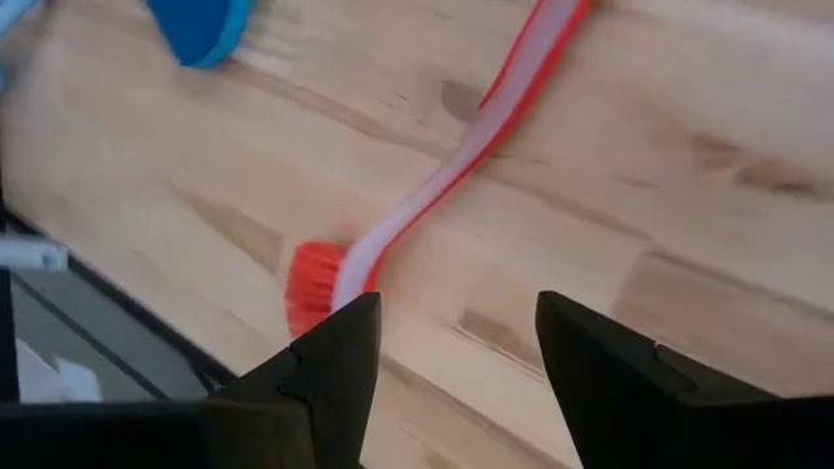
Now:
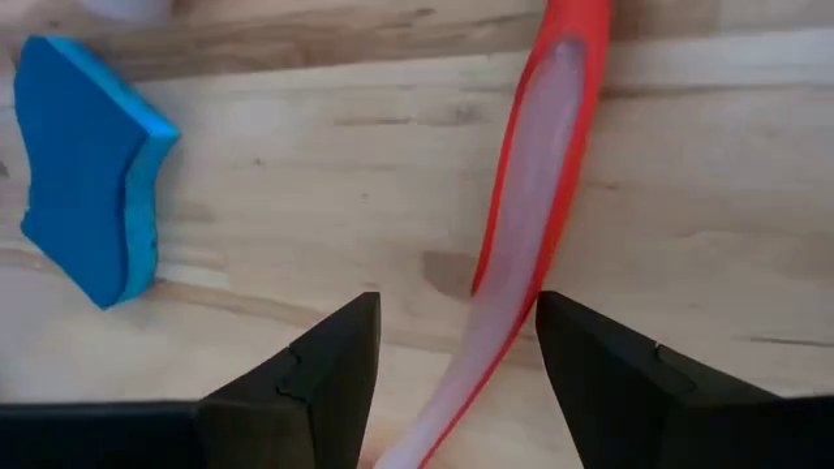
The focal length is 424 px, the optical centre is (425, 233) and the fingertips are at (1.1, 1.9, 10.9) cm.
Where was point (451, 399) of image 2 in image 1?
[430, 185]
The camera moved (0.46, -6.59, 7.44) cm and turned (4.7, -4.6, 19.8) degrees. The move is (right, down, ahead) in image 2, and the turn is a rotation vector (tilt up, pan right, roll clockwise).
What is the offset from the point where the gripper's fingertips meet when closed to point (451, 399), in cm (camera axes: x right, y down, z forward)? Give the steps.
Same point in image 1: (430, 185)
Lens distortion: small
Without the rotation = (430, 185) rotated by (-4.7, 4.6, -19.8) degrees = (453, 215)
Disparity in y = 215 - 399 = -184 px
Pixels from centre = 215 - 233 = -18 px
Depth = (focal length · move down - pixels from centre · move ahead) / disparity = (424 · (-6.59) - (-18) · 7.44) / (-184) = (-2794.16 - (-133.92)) / (-184) = -2660.24 / (-184) = 14.5 cm
Right of the camera = (x - centre x) · depth / focal length = (451 - 425) · 14.5 / 424 = 0.9 cm
Down from the camera = (y - centre y) · depth / focal length = (399 - 233) · 14.5 / 424 = 5.7 cm
From the fingertips = (right, down, depth) - fingertips = (0.9, 5.7, 14.5) - (1.1, 1.9, 10.9) = (-0.2, 3.8, 3.6) cm
Is that point where the fingertips would close? no
